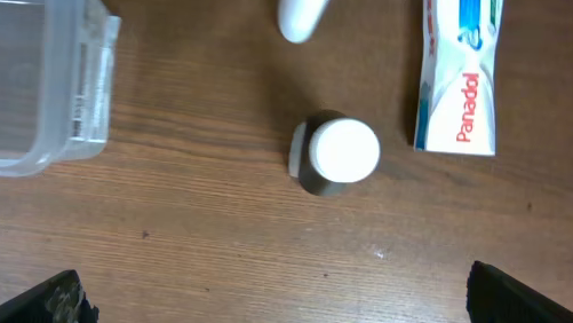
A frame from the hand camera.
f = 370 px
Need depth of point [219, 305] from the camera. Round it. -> about 28 cm
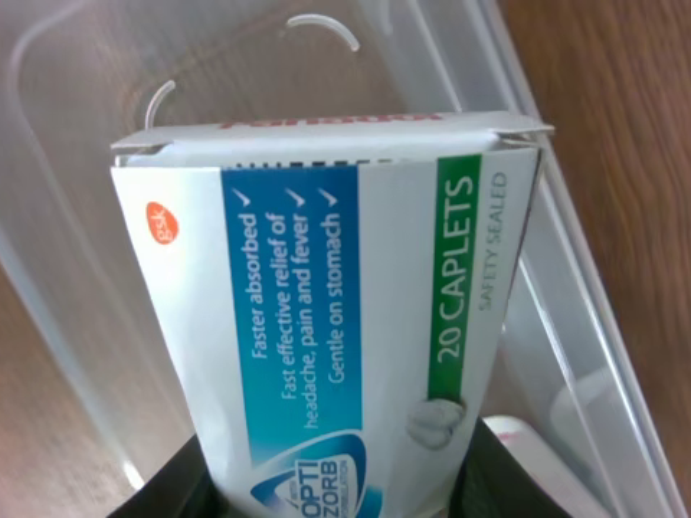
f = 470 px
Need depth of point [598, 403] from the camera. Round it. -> about 23 cm
